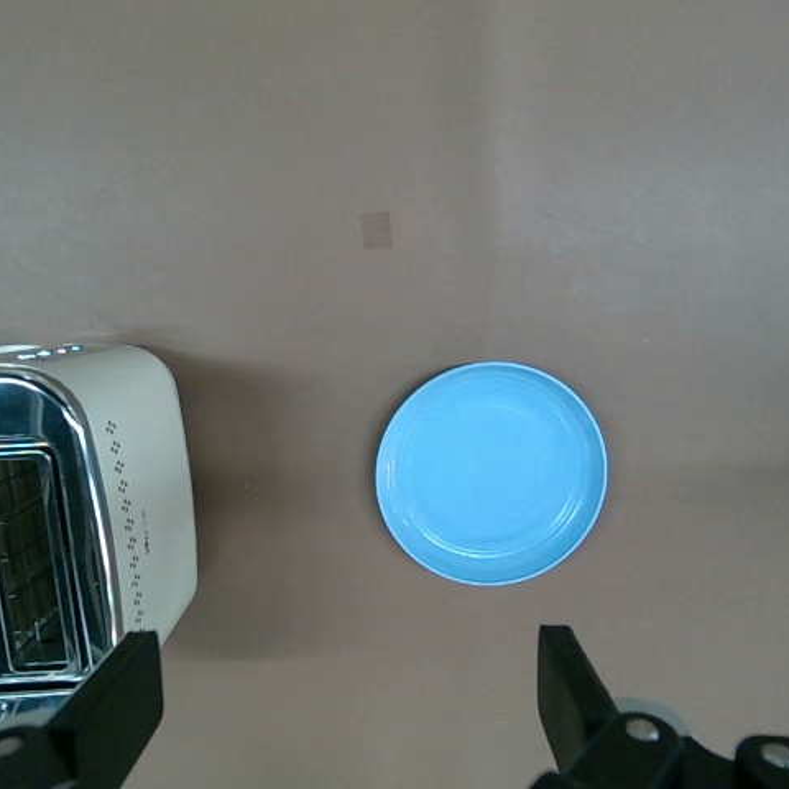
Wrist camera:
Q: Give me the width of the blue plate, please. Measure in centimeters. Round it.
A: approx. 20 cm
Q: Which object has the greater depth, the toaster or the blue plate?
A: the blue plate
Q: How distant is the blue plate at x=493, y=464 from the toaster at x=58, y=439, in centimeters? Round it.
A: approx. 34 cm
